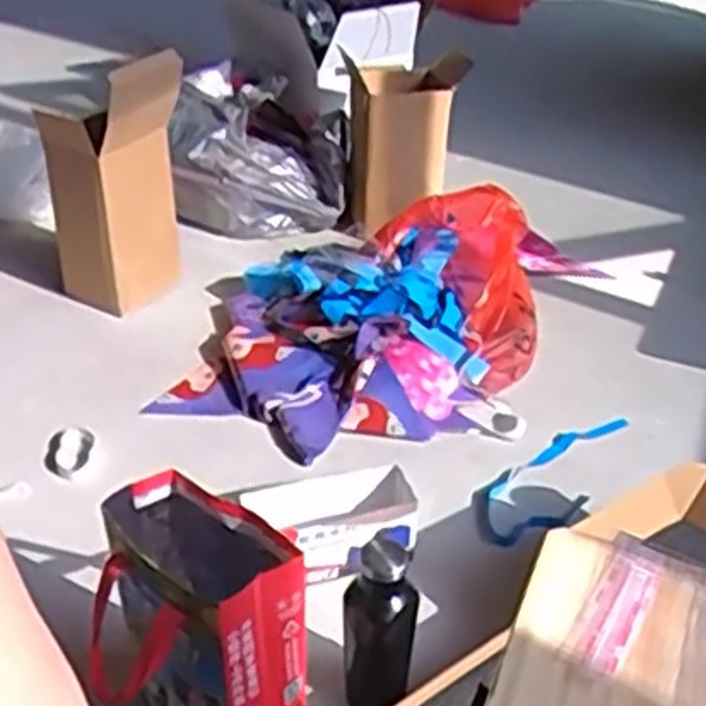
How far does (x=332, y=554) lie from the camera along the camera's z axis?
3.978 ft

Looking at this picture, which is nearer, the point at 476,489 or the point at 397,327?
the point at 476,489

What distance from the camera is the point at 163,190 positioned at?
5.779 ft

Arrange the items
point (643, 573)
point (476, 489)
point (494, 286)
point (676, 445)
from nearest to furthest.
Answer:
point (643, 573)
point (476, 489)
point (676, 445)
point (494, 286)

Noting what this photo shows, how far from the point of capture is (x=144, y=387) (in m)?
1.598

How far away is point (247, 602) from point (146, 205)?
1.005 meters

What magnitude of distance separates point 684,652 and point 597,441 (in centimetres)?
102.1

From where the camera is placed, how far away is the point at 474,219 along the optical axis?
67.00 inches

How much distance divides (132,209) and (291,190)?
39.3 cm

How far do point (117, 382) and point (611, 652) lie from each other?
47.56 inches

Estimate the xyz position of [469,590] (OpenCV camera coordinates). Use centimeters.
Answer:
(14.5, 29.5, 124.1)

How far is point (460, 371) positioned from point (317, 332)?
25.1 cm

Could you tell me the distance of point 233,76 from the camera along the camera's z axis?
87.19 inches

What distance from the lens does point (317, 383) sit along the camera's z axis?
154.8 centimetres

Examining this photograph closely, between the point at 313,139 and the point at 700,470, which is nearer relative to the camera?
the point at 700,470

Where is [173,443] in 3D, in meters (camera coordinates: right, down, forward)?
(-0.271, 0.136, 1.508)

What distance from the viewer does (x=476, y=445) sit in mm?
1452

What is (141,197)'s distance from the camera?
1.740 m

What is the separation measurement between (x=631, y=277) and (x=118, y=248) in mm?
930

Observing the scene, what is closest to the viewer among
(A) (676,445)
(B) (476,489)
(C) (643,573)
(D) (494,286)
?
(C) (643,573)

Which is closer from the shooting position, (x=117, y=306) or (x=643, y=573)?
(x=643, y=573)

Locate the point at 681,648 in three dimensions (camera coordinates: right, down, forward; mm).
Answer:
(173, 155, 524)

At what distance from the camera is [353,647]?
43.62 inches
